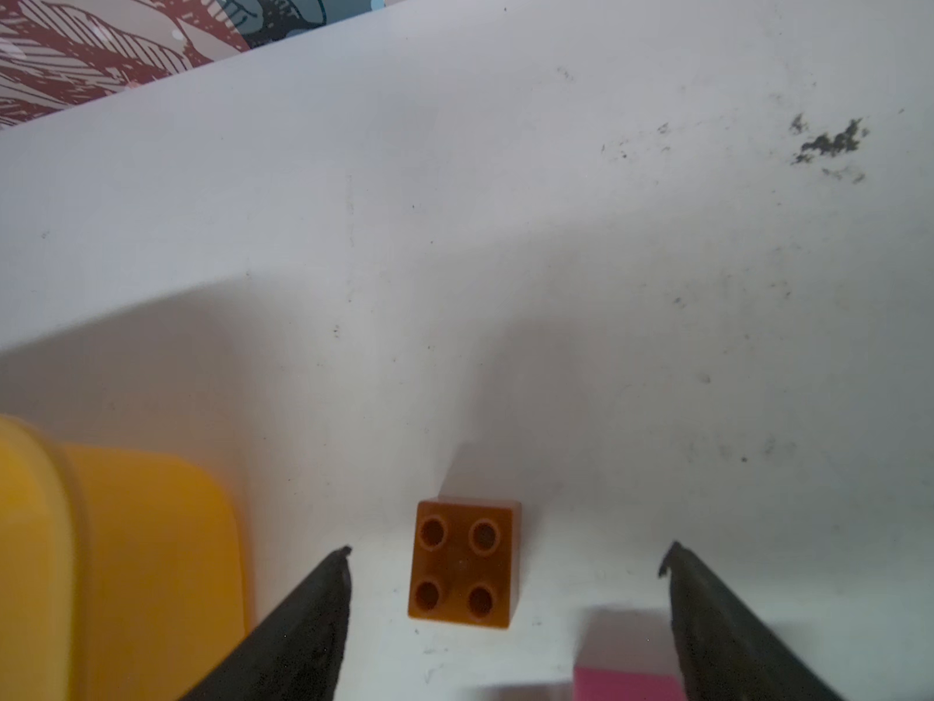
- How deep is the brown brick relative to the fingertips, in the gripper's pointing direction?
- 0.017 metres.
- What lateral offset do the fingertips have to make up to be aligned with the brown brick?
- Left: 0.015 metres.
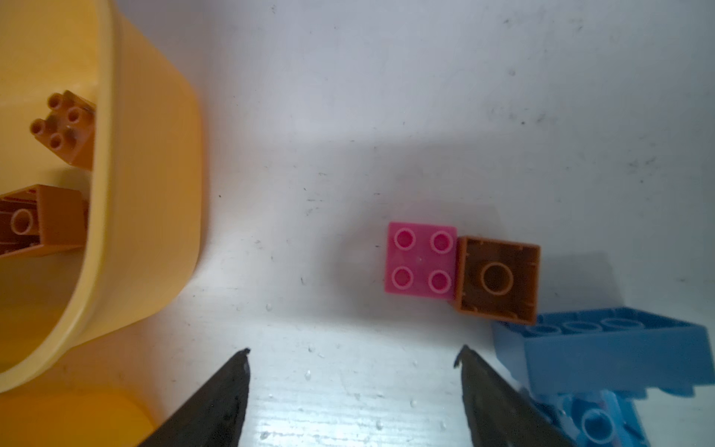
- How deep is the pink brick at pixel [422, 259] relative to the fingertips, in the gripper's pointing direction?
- 0.036 metres.
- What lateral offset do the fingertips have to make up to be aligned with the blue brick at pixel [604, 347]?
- Right: 0.096 metres.
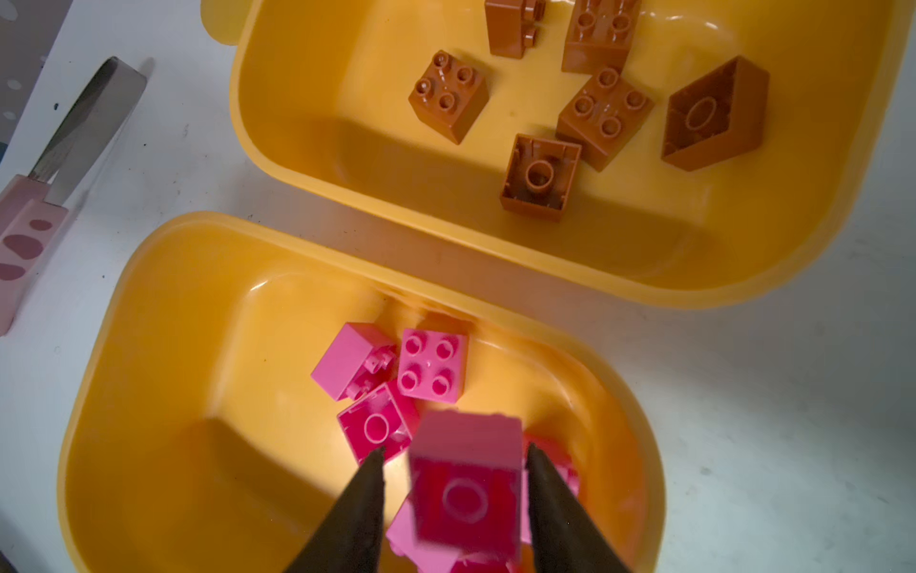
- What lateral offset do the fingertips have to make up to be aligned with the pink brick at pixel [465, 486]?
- Right: 0.002 metres.
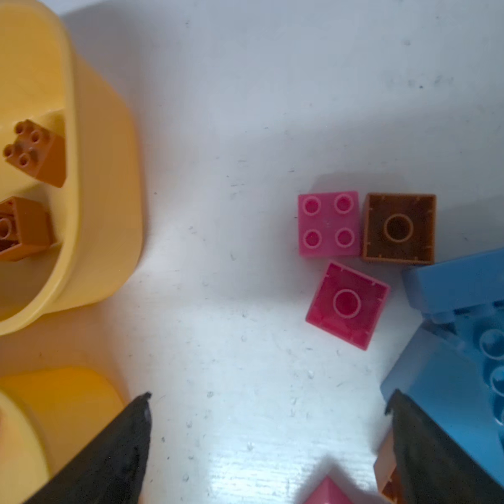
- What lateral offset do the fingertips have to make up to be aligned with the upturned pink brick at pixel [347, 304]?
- Right: 0.037 metres.
